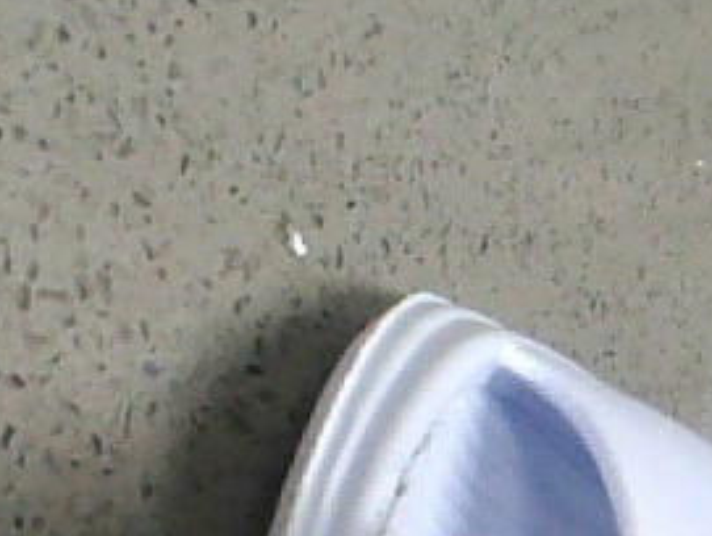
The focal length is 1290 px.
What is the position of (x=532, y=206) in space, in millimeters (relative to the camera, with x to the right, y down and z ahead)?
(33, -12, 252)

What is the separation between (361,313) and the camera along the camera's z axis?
7.89 inches

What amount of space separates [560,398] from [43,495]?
77 millimetres

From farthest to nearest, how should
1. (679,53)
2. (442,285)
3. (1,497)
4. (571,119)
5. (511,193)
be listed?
(679,53)
(571,119)
(511,193)
(442,285)
(1,497)

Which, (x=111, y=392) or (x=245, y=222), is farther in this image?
(x=245, y=222)

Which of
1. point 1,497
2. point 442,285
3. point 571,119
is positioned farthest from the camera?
point 571,119

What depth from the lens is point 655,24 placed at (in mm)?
313

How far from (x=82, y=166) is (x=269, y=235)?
36mm

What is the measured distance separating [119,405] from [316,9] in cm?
7.6

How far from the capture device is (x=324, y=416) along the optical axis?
6.05 inches

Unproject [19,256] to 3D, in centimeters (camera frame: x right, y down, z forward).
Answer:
(-3.9, -0.1, 14.6)

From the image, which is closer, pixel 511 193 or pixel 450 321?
pixel 450 321

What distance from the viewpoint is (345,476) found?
0.147 metres

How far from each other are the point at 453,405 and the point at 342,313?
2.7 centimetres

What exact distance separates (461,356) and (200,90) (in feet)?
0.165

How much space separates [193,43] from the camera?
6.95 inches

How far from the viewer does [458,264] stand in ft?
0.744

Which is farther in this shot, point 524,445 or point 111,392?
point 524,445

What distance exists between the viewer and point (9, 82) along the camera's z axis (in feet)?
0.489

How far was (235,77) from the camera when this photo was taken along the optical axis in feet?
0.602

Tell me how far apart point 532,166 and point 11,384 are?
0.136 metres

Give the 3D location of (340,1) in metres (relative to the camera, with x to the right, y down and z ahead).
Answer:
(-0.003, -0.042, 0.207)

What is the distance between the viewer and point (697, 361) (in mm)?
309
